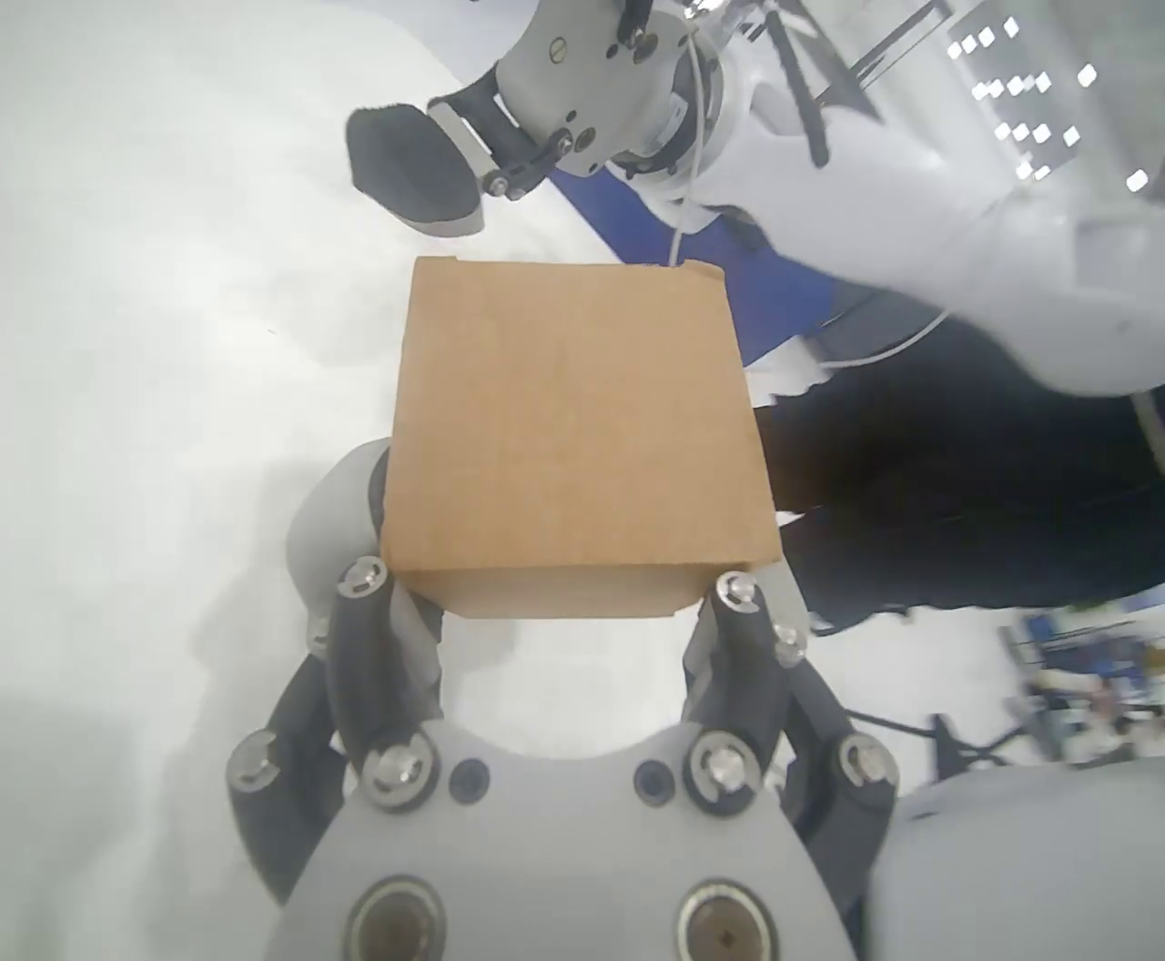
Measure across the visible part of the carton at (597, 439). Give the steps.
Real size: about 7.9 cm
Endpoints: (392, 436), (760, 442)
Size in the image = sqrt((760 - 392)^2 + (442 - 436)^2) = 368 px
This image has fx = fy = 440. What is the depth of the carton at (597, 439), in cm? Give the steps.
Depth = focal length * real size / size in the image = 440 * 7.9 / 368 = 9.4 cm
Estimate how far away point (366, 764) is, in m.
0.058
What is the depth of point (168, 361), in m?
0.168
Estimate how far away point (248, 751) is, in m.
0.070
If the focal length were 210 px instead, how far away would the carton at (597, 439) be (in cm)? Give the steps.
Depth = focal length * real size / size in the image = 210 * 7.9 / 368 = 4.5 cm
